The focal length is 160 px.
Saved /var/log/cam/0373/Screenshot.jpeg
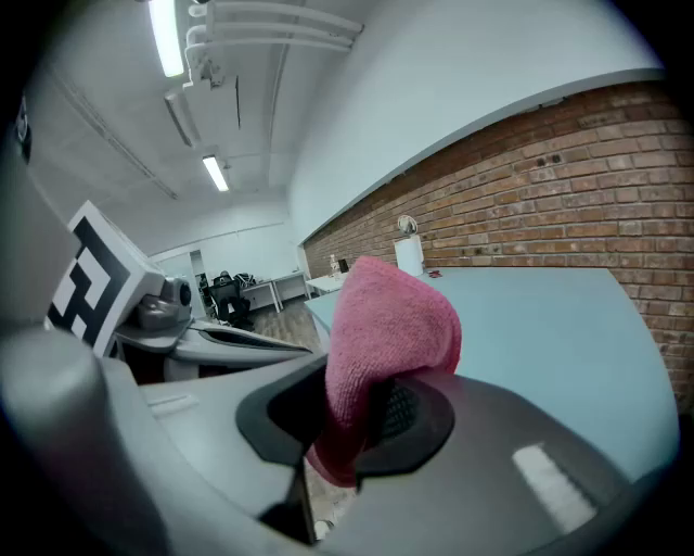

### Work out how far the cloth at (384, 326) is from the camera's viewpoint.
Close to 0.08 metres.

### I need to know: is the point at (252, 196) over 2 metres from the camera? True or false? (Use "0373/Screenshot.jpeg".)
True.

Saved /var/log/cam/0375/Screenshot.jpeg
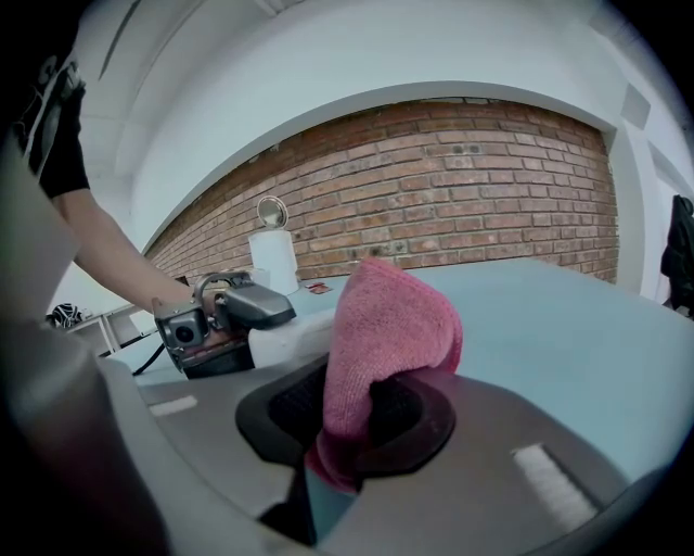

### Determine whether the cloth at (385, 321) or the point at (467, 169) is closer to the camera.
Looks like the cloth at (385, 321).

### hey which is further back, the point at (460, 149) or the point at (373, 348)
The point at (460, 149) is more distant.

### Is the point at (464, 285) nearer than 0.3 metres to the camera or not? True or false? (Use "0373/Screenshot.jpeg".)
False.

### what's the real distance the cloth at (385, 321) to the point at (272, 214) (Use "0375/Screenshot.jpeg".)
I get 0.61 metres.

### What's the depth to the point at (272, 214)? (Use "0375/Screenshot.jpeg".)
It's about 0.56 metres away.

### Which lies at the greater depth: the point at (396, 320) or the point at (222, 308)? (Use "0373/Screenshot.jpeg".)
The farther one is the point at (222, 308).

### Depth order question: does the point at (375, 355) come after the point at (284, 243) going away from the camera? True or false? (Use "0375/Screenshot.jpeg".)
False.

